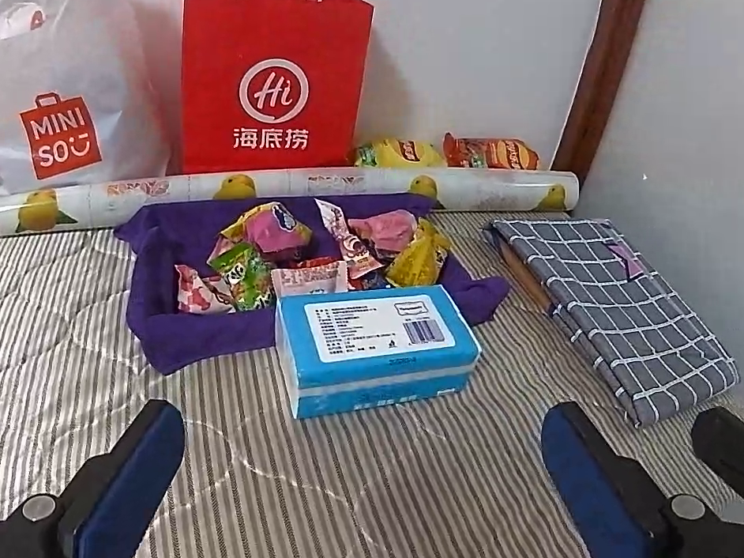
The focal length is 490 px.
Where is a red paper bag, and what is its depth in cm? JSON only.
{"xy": [272, 65], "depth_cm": 53.0}
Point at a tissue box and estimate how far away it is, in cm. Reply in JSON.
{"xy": [351, 350], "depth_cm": 36.7}
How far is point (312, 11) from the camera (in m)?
0.50
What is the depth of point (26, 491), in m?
0.27
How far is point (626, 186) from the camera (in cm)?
77.6
